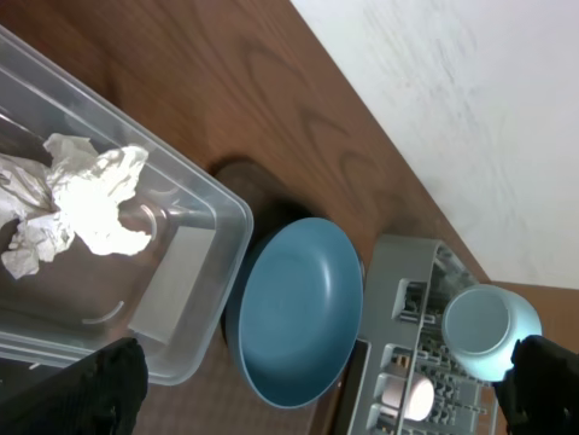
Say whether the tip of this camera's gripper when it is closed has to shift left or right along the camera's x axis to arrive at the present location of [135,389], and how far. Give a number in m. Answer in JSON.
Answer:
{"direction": "left", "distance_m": 0.044}

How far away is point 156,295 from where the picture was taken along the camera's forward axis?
32.4 cm

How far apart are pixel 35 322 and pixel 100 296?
0.145ft

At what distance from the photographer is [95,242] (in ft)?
0.852

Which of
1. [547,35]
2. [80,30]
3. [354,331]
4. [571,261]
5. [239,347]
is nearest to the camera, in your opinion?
[80,30]

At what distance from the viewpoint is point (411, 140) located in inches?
24.98

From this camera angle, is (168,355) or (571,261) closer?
(168,355)

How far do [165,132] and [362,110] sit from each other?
0.330 m

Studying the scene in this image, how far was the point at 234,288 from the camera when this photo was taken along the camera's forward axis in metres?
0.376

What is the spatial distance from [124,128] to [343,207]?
364 millimetres

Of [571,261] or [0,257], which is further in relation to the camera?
[571,261]

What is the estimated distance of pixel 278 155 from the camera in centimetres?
45.8

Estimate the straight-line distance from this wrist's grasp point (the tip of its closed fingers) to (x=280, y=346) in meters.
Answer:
0.383

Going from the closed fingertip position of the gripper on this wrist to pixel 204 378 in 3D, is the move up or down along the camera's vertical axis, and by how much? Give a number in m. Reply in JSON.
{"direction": "down", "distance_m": 0.122}

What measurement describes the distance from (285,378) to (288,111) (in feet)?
1.010

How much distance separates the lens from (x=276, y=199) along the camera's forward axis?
1.463 feet

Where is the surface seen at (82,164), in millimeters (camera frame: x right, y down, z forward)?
(-120, -31, 240)

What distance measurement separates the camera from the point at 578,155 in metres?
0.528

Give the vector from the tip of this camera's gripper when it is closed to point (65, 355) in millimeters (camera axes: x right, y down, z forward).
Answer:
(-127, 40, 126)

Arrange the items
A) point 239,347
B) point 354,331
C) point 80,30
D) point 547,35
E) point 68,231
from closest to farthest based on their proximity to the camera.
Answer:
point 68,231
point 80,30
point 239,347
point 547,35
point 354,331

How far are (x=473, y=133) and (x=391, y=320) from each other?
0.999 ft

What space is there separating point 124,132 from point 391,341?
43.6cm

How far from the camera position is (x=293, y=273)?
1.551 feet

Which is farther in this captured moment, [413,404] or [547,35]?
[413,404]

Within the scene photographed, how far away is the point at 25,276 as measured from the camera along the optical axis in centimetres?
28.4

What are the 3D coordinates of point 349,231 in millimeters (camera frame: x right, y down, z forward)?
(88, 20, 566)

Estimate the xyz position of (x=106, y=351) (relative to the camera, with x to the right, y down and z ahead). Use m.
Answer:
(-0.038, 0.028, 0.086)
